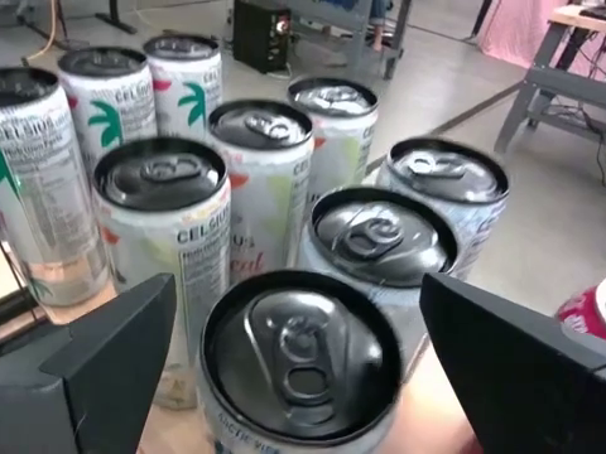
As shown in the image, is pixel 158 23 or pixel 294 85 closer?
pixel 294 85

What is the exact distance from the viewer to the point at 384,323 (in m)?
0.121

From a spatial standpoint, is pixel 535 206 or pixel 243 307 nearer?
pixel 243 307

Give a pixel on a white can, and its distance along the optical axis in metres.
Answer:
[302, 360], 0.108 metres

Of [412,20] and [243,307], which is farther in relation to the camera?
[412,20]

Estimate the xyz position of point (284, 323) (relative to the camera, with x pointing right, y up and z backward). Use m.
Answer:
(-0.005, -0.027, -0.116)

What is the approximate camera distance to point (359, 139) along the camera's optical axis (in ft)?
0.769

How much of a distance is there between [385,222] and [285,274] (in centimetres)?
4.8

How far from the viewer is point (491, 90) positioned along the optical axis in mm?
3487

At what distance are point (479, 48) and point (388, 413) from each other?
16.192ft

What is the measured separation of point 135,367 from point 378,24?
138.72 inches

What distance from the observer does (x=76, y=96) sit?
0.756ft

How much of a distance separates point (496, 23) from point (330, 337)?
15.558 ft

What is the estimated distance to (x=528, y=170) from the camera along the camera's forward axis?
250.4 centimetres

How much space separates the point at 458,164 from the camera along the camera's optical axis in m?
0.194

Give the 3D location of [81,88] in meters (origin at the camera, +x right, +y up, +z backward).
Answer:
(-0.130, 0.081, -0.228)

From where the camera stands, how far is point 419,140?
207 millimetres

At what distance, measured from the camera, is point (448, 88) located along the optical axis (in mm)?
3411
